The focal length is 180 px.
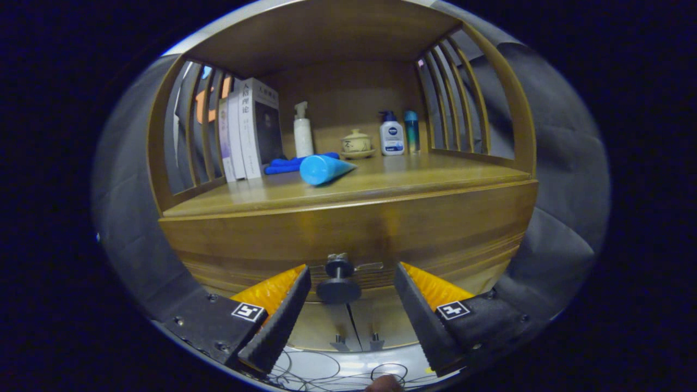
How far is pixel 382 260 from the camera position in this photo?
14.9cm

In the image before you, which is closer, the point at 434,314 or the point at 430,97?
the point at 434,314

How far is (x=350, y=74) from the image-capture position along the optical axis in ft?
1.203

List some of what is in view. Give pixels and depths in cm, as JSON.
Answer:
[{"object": "white pump bottle", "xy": [303, 133], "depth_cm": 39.0}, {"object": "countertop", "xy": [435, 183], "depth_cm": 13.6}, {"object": "slim teal bottle", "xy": [411, 130], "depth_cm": 41.7}, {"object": "small lidded ceramic pot", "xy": [356, 142], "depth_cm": 37.2}, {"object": "dark round knob", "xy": [338, 283], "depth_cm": 10.6}, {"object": "blue tube", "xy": [324, 167], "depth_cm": 15.3}]

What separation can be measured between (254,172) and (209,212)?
0.658ft

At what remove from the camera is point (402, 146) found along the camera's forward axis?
415 millimetres

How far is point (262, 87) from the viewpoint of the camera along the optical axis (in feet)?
0.934

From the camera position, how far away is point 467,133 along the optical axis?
266 millimetres

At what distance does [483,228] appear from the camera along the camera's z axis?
0.482 ft

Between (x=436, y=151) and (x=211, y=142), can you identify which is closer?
(x=211, y=142)

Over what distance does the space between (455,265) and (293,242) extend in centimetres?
17.4

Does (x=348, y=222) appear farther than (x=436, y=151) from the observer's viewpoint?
No

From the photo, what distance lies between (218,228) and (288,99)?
436 mm

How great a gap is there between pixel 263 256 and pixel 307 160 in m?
0.113

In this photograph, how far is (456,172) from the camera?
0.166 meters

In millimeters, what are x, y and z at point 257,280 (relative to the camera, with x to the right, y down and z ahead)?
(-108, 105, 155)

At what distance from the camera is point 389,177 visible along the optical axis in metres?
0.173

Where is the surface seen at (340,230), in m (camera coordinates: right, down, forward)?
(-0.010, 0.029, 0.138)
